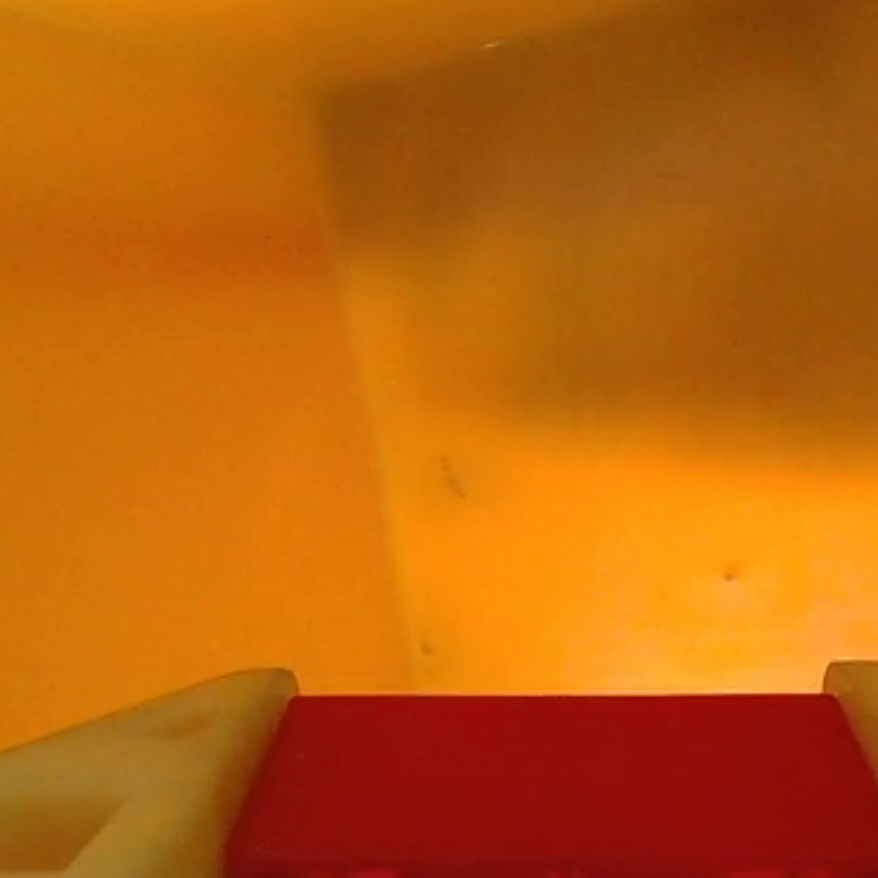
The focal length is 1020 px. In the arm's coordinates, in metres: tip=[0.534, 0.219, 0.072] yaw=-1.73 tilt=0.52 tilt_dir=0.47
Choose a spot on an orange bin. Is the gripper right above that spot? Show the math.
Orange bin: at (424, 196)
Going straight down, the gripper lands at: (563, 713)
Error right in the picture: about -0.037 m
Error up in the picture: about 0.054 m
Picture right, in the arm's axes = (cos(yaw), sin(yaw)) = (cos(-1.73), sin(-1.73)) = (-0.159, -0.987)
Picture up, in the arm's axes = (-sin(yaw), cos(yaw)) = (0.987, -0.159)
Move = error right * picture right + error up * picture up = -0.037 * (-0.159, -0.987) + 0.054 * (0.987, -0.159) = (0.059, 0.028) m
Goal = tip + move = (0.534, 0.219) + (0.059, 0.028) = (0.593, 0.247) m
Length of the move = sqrt(0.059^2 + 0.028^2) = 0.065 m
Lined up (within 0.02 m)? 0.065 >= 0.02, so no
